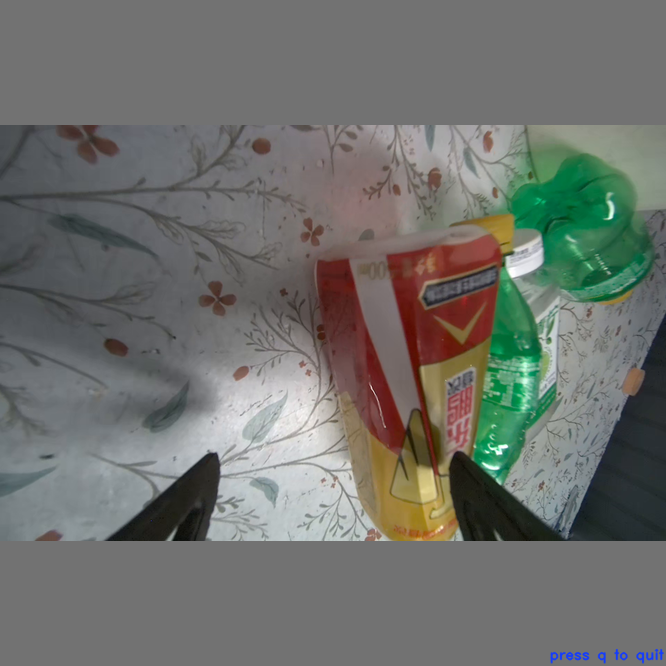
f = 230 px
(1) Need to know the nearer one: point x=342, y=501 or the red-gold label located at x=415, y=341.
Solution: the red-gold label located at x=415, y=341
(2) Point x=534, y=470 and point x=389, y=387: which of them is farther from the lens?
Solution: point x=534, y=470
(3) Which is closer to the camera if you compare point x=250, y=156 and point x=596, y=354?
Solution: point x=250, y=156
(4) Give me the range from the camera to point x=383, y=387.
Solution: around 9cm
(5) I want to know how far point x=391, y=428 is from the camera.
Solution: around 9cm
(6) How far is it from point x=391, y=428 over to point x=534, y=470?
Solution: around 38cm
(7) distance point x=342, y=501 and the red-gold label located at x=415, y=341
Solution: around 15cm
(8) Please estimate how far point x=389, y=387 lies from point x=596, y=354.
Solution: around 44cm
